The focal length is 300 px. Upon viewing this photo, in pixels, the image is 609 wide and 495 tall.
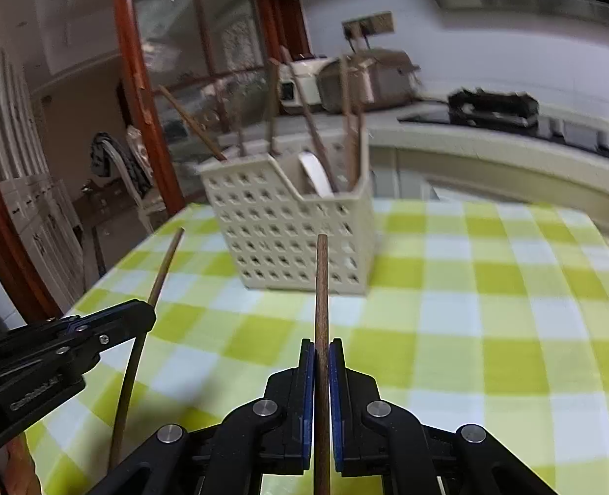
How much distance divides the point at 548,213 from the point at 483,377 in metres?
0.336

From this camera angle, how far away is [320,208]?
25.5cm

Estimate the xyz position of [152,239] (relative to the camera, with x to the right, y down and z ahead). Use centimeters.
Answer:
(-30.7, -2.2, 55.9)

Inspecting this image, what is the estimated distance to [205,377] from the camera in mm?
241

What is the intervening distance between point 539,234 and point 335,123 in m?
0.574

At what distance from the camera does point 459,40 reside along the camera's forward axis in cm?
77.8

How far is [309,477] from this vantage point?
0.496 ft

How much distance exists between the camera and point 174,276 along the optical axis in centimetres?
40.9

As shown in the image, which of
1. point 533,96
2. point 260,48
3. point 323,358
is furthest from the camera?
point 260,48

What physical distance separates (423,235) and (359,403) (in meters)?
0.325

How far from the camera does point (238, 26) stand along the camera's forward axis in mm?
1165

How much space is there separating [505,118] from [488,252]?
445 mm

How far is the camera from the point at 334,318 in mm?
275

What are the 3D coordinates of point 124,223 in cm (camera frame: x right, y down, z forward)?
(-235.7, -36.6, 347.5)

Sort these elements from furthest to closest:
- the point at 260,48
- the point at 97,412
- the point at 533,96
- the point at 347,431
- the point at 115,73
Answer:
the point at 115,73 > the point at 260,48 > the point at 533,96 > the point at 97,412 > the point at 347,431

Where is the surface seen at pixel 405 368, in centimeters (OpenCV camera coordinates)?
(7.7, 9.2, 21.0)

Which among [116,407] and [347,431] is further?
[116,407]

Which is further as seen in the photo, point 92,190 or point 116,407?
point 92,190

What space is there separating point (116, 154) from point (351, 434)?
2.347 m

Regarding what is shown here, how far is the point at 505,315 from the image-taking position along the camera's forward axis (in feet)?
0.746

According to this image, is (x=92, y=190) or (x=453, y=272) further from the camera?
(x=92, y=190)

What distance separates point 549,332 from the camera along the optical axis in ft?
0.639

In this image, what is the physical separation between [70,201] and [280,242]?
499.9 cm
